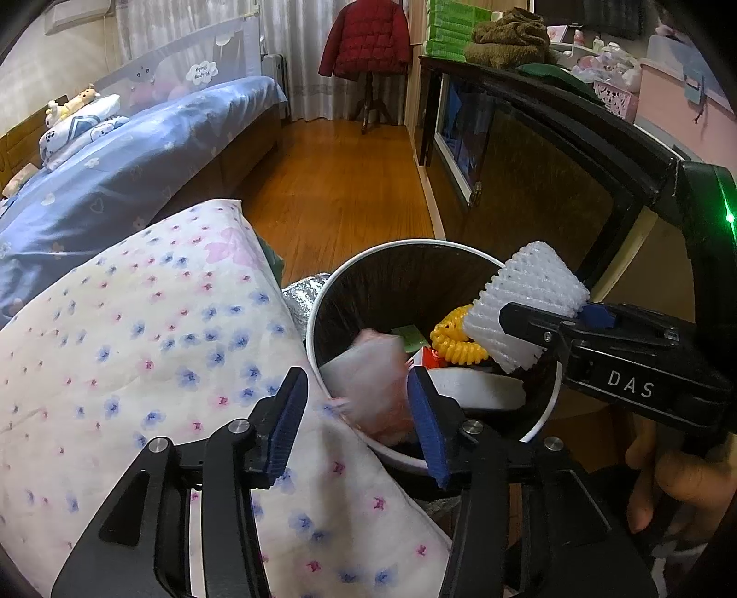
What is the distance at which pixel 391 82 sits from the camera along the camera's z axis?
1.690 metres

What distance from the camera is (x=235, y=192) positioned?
1.200 m

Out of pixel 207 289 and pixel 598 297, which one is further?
pixel 598 297

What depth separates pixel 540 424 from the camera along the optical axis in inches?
5.74

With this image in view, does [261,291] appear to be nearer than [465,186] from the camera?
Yes

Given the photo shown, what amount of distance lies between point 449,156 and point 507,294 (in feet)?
2.710

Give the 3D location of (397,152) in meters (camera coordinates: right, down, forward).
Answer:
(0.258, -0.914, 1.553)

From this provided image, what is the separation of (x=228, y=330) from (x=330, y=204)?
1060 mm

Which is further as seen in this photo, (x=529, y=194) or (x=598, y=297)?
(x=529, y=194)

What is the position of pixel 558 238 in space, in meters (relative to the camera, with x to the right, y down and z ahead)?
(0.237, -0.074, 0.263)

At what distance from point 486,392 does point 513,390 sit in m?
0.031

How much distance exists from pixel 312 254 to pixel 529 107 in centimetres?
77.7

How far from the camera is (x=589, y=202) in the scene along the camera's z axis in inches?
7.93

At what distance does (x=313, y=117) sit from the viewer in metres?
2.039

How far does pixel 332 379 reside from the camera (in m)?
0.166

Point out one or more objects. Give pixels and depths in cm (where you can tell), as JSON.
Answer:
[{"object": "pale pink wrapper", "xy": [369, 377]}, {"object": "yellow coiled cord", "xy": [454, 335]}, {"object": "bin", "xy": [318, 312], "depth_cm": 20.7}]

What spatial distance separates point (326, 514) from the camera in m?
0.108

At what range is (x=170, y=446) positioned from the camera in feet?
0.209
